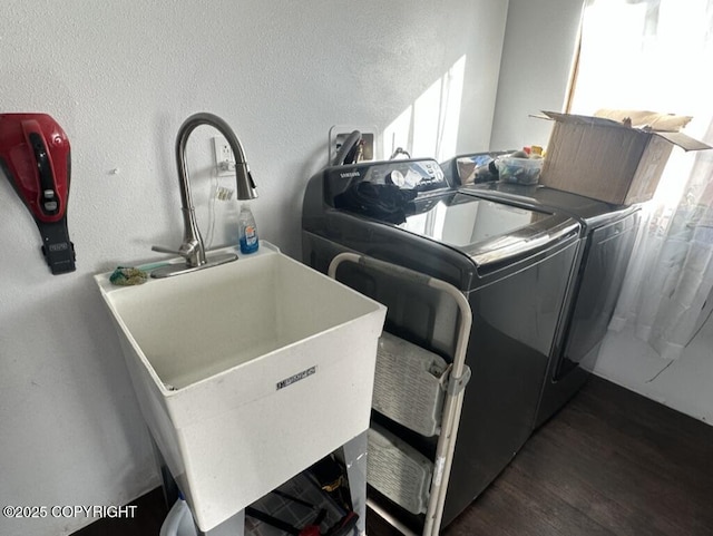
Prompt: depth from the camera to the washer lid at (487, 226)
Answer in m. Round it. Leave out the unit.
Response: 1.5

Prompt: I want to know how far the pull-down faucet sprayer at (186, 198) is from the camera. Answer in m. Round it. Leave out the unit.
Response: 1.3

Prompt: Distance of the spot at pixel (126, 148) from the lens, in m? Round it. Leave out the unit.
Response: 1.3

